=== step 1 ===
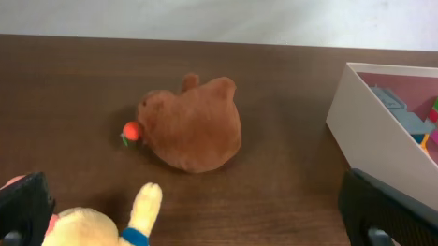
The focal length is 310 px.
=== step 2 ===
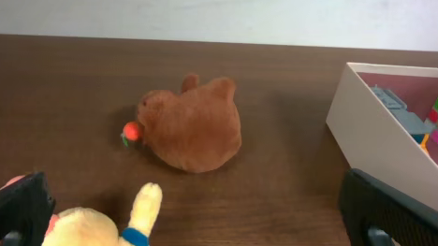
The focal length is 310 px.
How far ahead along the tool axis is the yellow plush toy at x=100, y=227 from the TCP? 0.068 metres.
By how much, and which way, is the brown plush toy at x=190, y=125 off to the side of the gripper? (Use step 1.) Left by 0.007 metres.
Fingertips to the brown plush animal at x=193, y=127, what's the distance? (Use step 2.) 0.202 metres.
